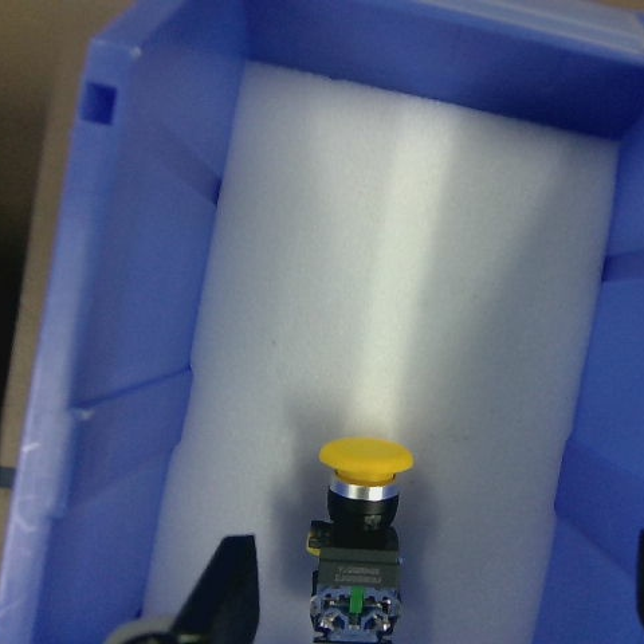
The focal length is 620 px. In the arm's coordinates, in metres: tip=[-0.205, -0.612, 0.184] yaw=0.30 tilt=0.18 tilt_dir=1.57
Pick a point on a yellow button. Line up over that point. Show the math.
Yellow button: pixel (364, 462)
Spot straight below the gripper: (411, 466)
Offset right in the image ≈ -0.021 m
Offset up in the image ≈ 0.003 m
Image right, in the arm's axes = (cos(yaw), sin(yaw)) = (cos(0.30), sin(0.30)) = (0.955, 0.296)
Image up, in the arm's axes = (-sin(yaw), cos(yaw)) = (-0.296, 0.955)
Move = offset right * image right + offset up * image up = -0.021 * (0.955, 0.296) + 0.003 * (-0.296, 0.955) = (-0.021, -0.003) m
Goal = tip + move = (-0.205, -0.612) + (-0.021, -0.003) = (-0.226, -0.615) m
Length of the move = sqrt((-0.021)^2 + (-0.003)^2) = 0.021 m
Lined up to begin with (within 0.02 m)? 0.021 >= 0.02, so no
